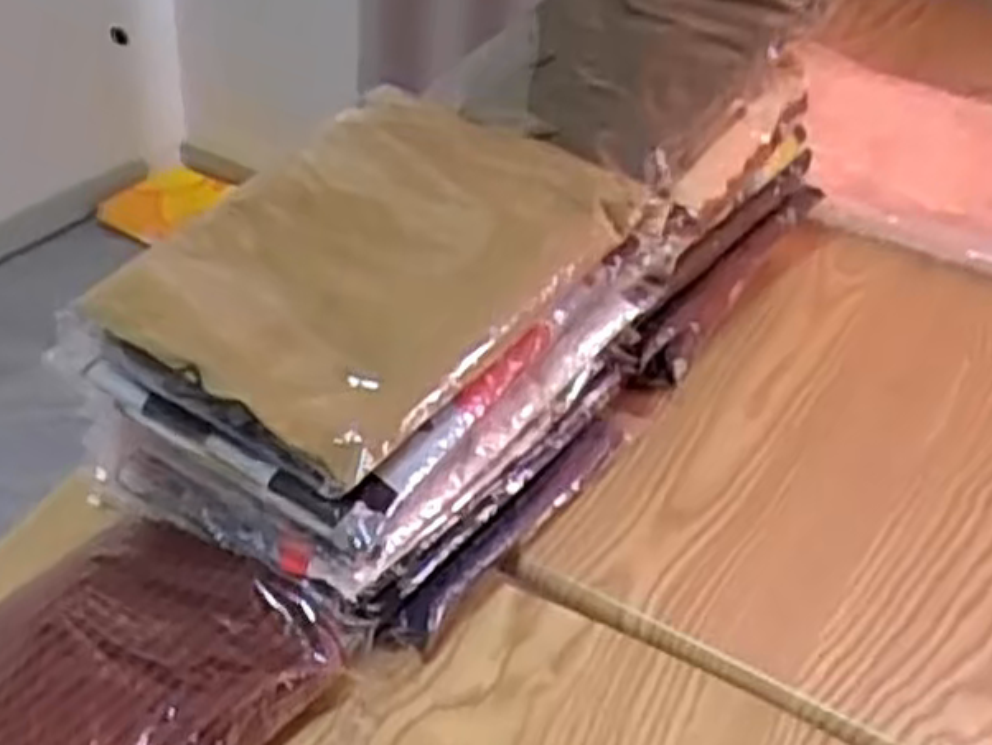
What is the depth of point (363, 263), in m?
0.671
